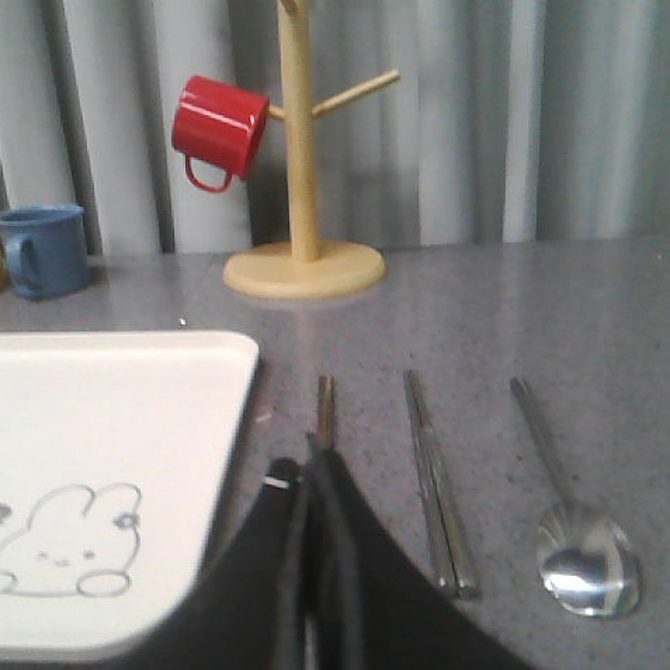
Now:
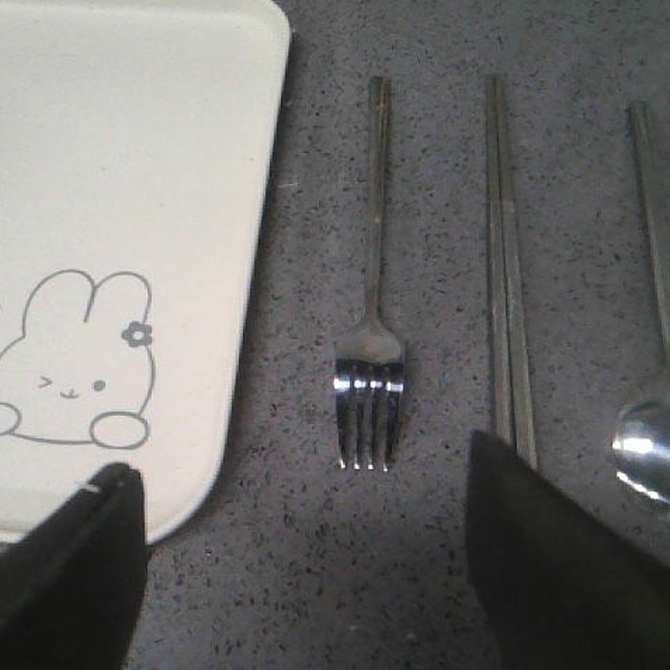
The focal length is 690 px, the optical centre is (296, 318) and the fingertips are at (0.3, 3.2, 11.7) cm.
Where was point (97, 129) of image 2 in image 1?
[106, 410]
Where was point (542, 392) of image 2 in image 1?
[474, 540]
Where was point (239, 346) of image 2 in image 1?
[211, 523]
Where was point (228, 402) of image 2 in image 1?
[199, 559]
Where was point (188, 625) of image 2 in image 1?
out of view
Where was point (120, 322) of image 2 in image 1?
[112, 514]
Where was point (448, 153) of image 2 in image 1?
[380, 410]
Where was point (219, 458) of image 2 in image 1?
[187, 596]
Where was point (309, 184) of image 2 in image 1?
[274, 431]
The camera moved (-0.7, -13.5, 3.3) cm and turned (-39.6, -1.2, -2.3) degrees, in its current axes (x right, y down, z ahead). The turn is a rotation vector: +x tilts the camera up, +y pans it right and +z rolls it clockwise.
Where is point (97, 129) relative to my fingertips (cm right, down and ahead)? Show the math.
Same point in image 1: (106, 410)
Lens distortion: small
With the camera's turn undone = (106, 410) rotated by (39.6, 1.2, 2.3) degrees = (98, -122)
Parallax in y = -122 - 129 = -251 px
Pixels from centre = -122 - 318 = -440 px
Depth = (focal length · move down - pixels from centre · move ahead) / parallax = (690 · (-13.5) - (-440) · 3.3) / (-251) = (-9315 - (-1452)) / (-251) = -7863 / (-251) = 31.3 cm
Right of the camera = (x - centre x) · depth / focal length = (97 - 296) · 31.3 / 690 = -9.0 cm
Down from the camera = (y - centre y) · depth / focal length = (129 - 318) · 31.3 / 690 = -8.6 cm
From the fingertips = (right, down, depth) - fingertips = (-9.0, -8.6, 31.3) - (0.3, 3.2, 11.7) = (-9.3, -11.8, 19.6) cm
Between the fingers? no
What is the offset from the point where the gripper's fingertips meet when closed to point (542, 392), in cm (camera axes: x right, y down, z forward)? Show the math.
Same point in image 1: (474, 540)
Lens distortion: small
With the camera's turn undone = (474, 540) rotated by (39.6, 1.2, 2.3) degrees = (495, 50)
Parallax in y = 50 - 392 = -342 px
Pixels from centre = 50 - 318 = -268 px
Depth = (focal length · move down - pixels from centre · move ahead) / parallax = (690 · (-13.5) - (-268) · 3.3) / (-342) = (-9315 - (-884.4)) / (-342) = -8430.6 / (-342) = 24.7 cm
Right of the camera = (x - centre x) · depth / focal length = (542 - 296) · 24.7 / 690 = 8.8 cm
Down from the camera = (y - centre y) · depth / focal length = (392 - 318) · 24.7 / 690 = 2.6 cm
From the fingertips = (right, down, depth) - fingertips = (8.8, 2.6, 24.7) - (0.3, 3.2, 11.7) = (8.5, -0.6, 13.0) cm
Between the fingers? no
